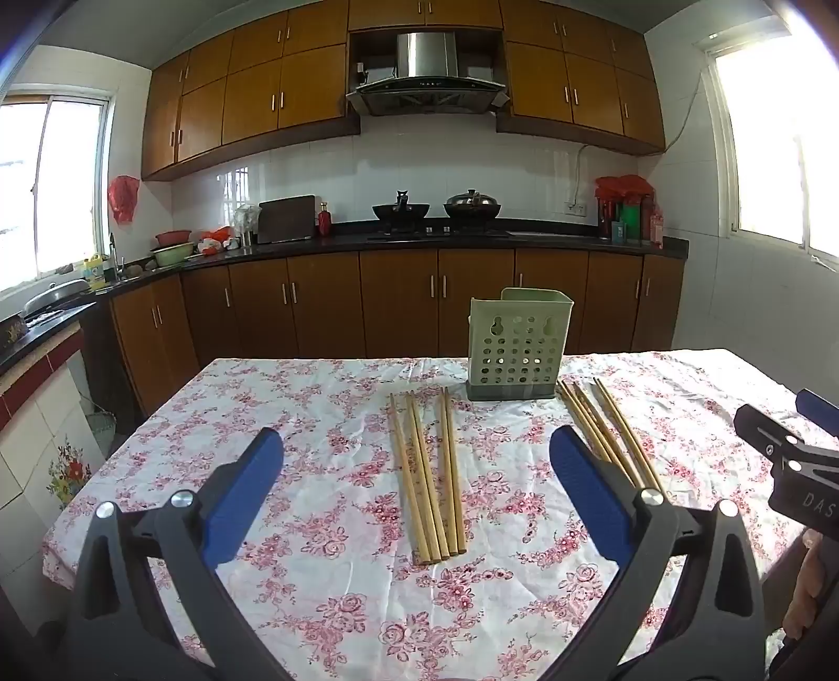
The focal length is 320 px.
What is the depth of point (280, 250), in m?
1.526
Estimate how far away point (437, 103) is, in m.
1.545
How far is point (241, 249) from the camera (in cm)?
184.5
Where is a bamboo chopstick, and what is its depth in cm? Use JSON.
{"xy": [397, 429], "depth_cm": 37.6}
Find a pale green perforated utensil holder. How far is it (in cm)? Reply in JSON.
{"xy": [517, 334], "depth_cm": 39.8}
